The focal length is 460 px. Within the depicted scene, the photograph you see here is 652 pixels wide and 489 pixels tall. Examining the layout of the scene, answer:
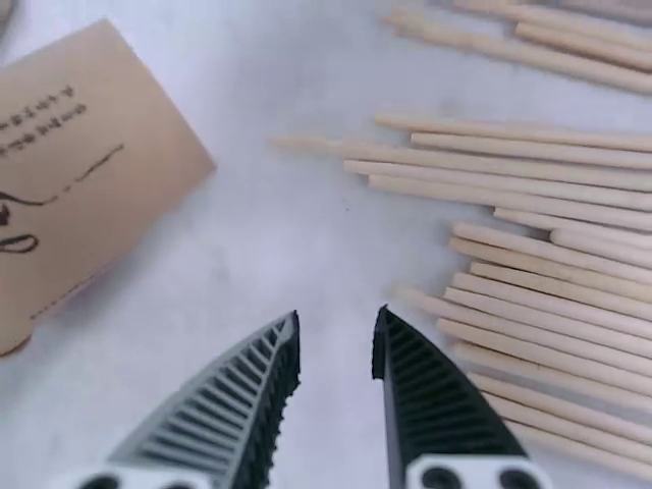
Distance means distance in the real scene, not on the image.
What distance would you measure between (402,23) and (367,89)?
2.6 cm

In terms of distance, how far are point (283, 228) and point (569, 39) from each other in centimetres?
11.4

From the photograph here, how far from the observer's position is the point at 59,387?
166mm

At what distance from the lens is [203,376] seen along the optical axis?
10.1 cm

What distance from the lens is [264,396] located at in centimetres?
9.7

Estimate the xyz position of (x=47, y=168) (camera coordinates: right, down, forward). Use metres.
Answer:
(-0.068, -0.019, 0.113)

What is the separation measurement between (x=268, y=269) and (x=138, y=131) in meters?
0.061

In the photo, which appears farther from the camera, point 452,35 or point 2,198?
point 452,35

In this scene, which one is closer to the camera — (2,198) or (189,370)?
(2,198)

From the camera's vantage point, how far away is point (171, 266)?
16.5cm

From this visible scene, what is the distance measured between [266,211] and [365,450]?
0.086 metres

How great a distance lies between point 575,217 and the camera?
0.144 m

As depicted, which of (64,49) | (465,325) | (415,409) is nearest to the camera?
(415,409)

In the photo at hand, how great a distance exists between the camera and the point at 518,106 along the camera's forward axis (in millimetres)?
153

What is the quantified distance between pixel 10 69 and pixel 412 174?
4.52 inches

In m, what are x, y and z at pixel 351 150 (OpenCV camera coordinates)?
(0.009, -0.034, 0.159)

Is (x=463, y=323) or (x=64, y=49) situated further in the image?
(x=463, y=323)

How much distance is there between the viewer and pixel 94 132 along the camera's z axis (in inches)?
4.59

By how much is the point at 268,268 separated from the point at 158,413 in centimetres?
7.6

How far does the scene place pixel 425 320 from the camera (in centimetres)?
15.1

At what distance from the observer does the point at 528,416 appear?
14.0cm

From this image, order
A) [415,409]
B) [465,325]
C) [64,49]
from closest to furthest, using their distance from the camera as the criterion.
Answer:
[415,409] → [64,49] → [465,325]

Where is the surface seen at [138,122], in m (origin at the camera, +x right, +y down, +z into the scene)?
(-0.049, -0.033, 0.121)
